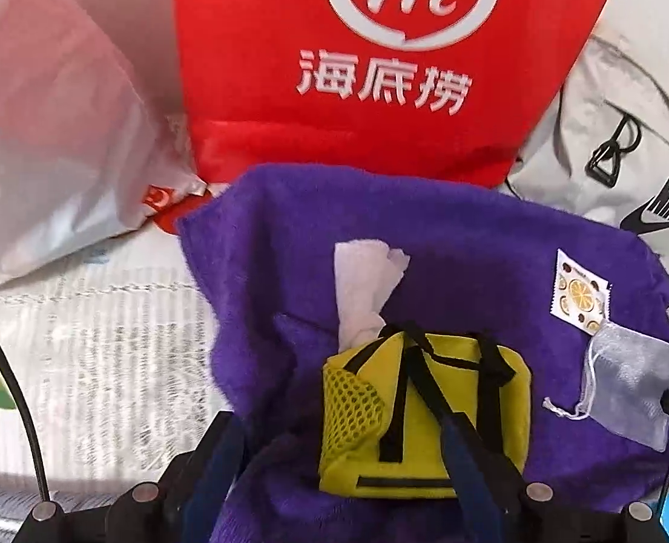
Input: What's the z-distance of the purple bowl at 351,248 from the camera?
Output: not found
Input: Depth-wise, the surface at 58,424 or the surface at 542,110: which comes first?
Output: the surface at 58,424
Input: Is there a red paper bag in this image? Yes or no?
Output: yes
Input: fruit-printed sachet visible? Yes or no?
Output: yes
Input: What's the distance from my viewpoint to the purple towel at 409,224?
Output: approx. 23.1cm
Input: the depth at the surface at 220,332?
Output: approx. 15.4cm
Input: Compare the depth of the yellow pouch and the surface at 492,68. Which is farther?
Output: the surface at 492,68
